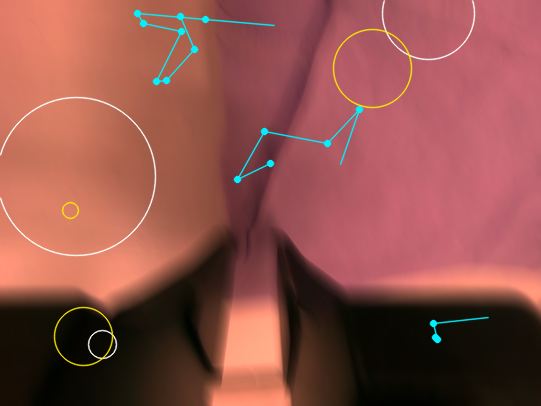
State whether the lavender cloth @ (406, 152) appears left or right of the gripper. right
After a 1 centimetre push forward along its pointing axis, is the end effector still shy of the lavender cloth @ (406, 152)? yes
